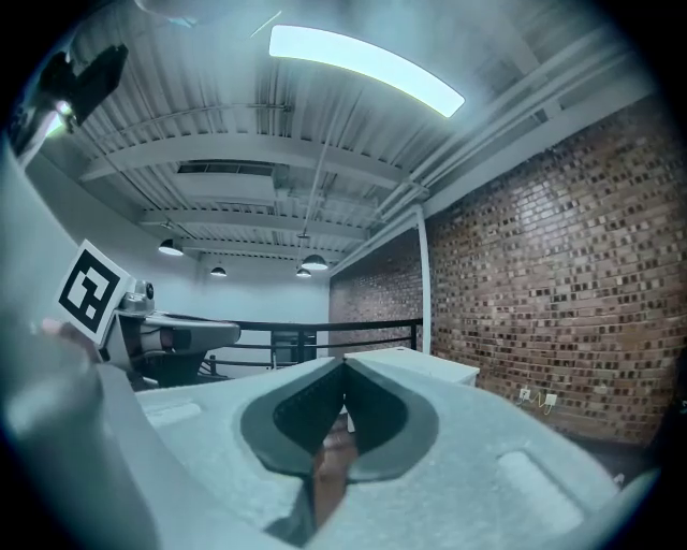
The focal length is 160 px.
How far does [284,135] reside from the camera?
1.445 meters

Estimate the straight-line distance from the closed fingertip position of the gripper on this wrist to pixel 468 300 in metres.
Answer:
1.899

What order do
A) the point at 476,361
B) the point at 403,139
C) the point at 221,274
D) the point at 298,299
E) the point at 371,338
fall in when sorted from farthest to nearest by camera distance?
the point at 298,299, the point at 221,274, the point at 371,338, the point at 403,139, the point at 476,361

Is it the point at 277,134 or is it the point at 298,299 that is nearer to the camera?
the point at 277,134

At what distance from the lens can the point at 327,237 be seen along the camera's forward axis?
4.415 metres

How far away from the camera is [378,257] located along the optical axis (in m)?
3.354

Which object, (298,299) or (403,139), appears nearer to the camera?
(403,139)

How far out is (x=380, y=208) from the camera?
2.300 m

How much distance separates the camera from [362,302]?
155.21 inches

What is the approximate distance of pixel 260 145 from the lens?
1.357m

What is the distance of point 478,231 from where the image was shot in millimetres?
1394

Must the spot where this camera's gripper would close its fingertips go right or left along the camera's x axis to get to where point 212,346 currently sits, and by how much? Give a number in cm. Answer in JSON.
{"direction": "left", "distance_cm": 13.6}

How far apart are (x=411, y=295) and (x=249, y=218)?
3.363 meters

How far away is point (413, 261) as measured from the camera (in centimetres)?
234.2

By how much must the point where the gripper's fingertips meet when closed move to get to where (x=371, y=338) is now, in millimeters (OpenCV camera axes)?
(575, 1247, 3254)

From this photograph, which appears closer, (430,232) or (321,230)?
(430,232)

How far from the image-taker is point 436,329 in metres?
1.847

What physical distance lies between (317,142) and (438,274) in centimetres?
216.8

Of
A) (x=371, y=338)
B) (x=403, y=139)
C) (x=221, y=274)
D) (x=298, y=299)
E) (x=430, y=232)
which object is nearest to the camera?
(x=403, y=139)

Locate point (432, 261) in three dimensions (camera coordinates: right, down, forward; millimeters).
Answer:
(1149, -222, 2015)

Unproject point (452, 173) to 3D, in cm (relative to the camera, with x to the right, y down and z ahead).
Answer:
(136.3, -133.6, 165.2)

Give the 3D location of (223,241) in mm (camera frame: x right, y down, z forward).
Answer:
(-3788, -1158, 4344)

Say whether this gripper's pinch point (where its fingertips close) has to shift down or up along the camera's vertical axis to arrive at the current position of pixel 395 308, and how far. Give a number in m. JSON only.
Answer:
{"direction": "down", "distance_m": 0.467}

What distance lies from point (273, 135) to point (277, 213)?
1784 mm

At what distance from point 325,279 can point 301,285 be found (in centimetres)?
106.1

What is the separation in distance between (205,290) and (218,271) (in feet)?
5.416

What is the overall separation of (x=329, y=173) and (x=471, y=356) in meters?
2.863
